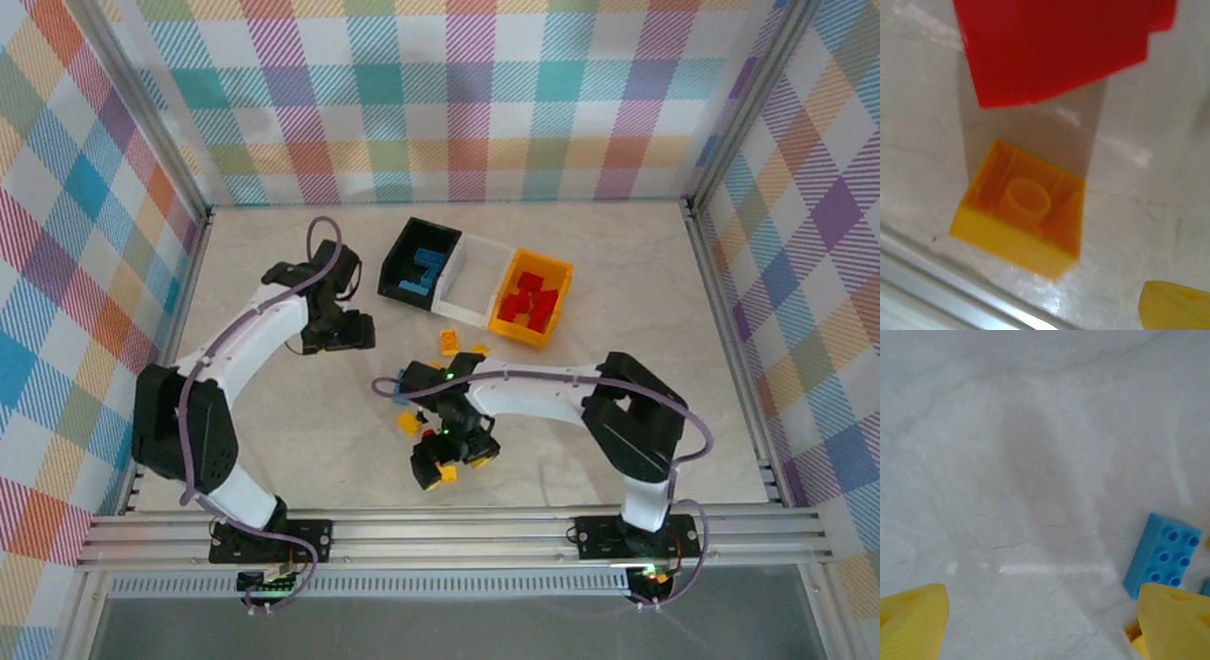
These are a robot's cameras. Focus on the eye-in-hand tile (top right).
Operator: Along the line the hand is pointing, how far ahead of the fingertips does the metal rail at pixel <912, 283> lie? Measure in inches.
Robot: 2.2 inches
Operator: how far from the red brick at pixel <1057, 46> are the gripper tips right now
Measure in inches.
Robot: 2.9 inches
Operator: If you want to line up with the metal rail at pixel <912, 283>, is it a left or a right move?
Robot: left
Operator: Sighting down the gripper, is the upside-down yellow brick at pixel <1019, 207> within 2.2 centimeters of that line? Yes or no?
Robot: no
